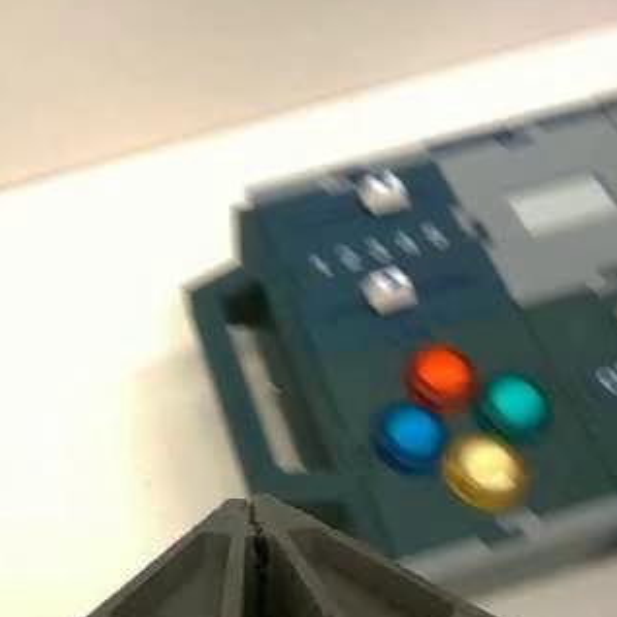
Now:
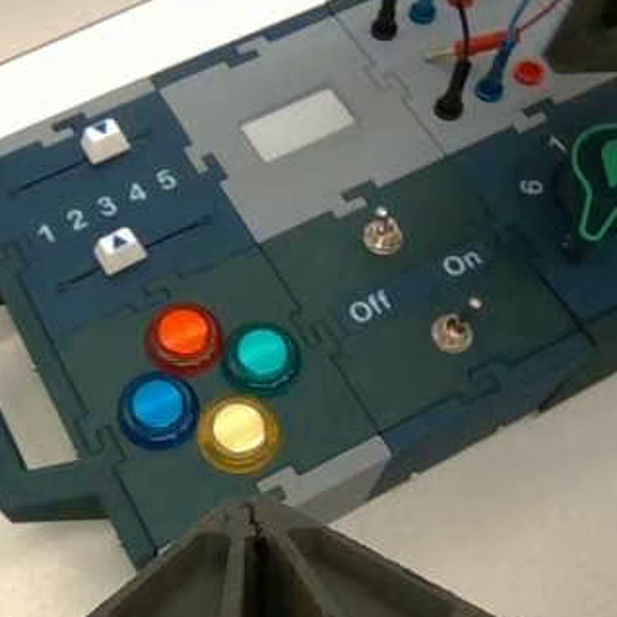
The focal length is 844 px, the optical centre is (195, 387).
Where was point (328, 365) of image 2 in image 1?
[576, 423]
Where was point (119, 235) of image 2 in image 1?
[389, 279]
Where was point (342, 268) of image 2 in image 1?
[595, 338]
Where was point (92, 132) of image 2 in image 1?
[374, 184]
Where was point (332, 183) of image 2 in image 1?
[592, 260]
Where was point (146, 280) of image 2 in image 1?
[409, 320]
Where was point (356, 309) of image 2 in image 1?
[606, 377]
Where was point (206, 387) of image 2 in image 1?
[458, 423]
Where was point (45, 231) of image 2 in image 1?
[320, 265]
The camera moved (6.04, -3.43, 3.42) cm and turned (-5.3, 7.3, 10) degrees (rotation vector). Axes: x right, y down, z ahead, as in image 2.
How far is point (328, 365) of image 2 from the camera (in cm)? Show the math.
In image 1: (576, 423)
Lens distortion: small
With the camera's turn undone = (576, 423) rotated by (5.3, -7.3, -10) degrees = (448, 291)
Disparity in x = 448 - 328 = 120 px
Pixels from centre = 448 - 195 = 253 px
Depth = (focal length · move right - pixels from centre · move ahead) / disparity = (844 · 6.04 - 253 · 3.42) / 120 = (5097.76 - 865.26) / 120 = 4232.5 / 120 = 35.3 cm
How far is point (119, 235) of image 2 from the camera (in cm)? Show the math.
In image 1: (389, 279)
Lens distortion: small
With the camera's turn undone = (389, 279) rotated by (5.3, -7.3, -10) degrees = (253, 179)
Disparity in x = 253 - 119 = 134 px
Pixels from centre = 253 - 195 = 58 px
Depth = (focal length · move right - pixels from centre · move ahead) / disparity = (844 · 6.04 - 58 · 3.42) / 134 = (5097.76 - 198.36) / 134 = 4899.4 / 134 = 36.6 cm
